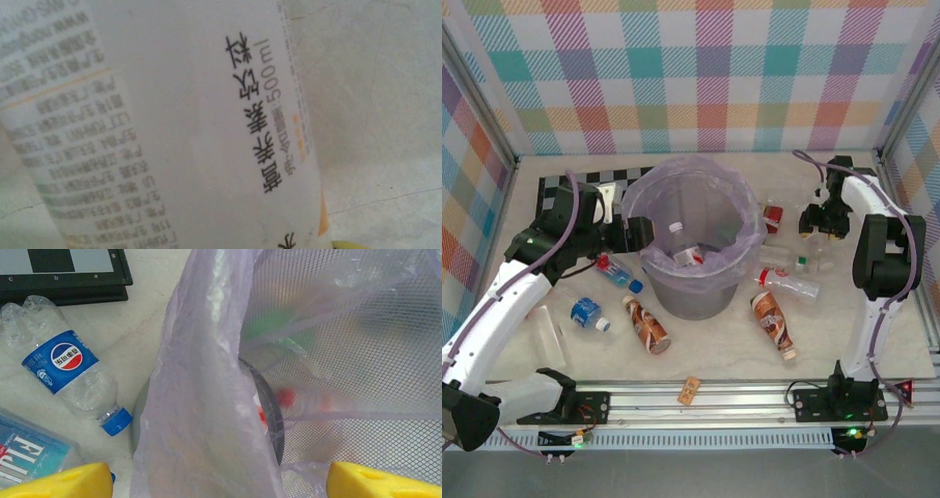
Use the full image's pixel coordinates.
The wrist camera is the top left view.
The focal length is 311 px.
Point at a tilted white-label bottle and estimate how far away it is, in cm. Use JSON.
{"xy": [175, 132], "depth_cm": 5.0}
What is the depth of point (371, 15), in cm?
9.5
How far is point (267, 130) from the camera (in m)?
0.056
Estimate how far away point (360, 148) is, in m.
0.110
